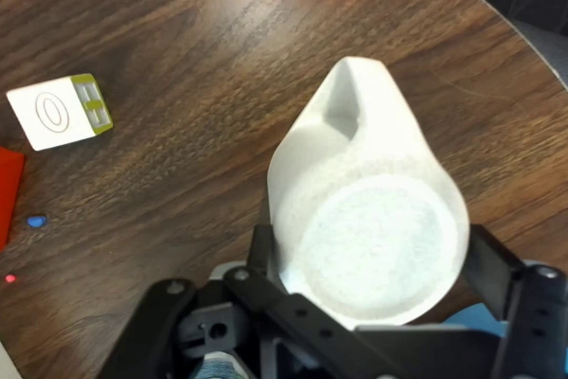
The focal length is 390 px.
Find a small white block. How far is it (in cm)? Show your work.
Position in the image: (59, 108)
Endpoints: (52, 80), (67, 142)
Span in pixels = √((67 - 52)² + (142 - 80)²) = 64 px
True span ≈ 3.0 cm
Depth = focal length × true span / span in pixels = 390 × 3.0 / 64 = 18.3 cm
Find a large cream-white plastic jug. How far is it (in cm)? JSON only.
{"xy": [370, 221], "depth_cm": 13.4}
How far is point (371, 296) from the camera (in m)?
0.145
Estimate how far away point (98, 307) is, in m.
0.259
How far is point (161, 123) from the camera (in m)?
0.228
